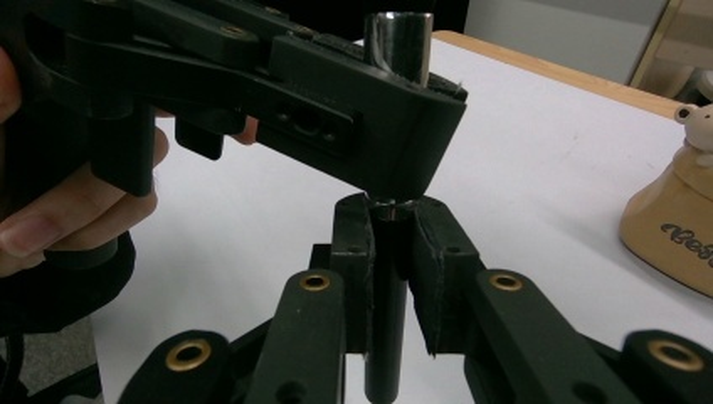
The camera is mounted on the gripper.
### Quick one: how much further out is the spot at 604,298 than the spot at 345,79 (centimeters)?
13.4

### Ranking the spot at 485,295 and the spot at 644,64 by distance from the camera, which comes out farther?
spot at 644,64

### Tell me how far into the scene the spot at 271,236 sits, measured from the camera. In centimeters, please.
26.3

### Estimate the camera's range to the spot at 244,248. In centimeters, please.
25.5

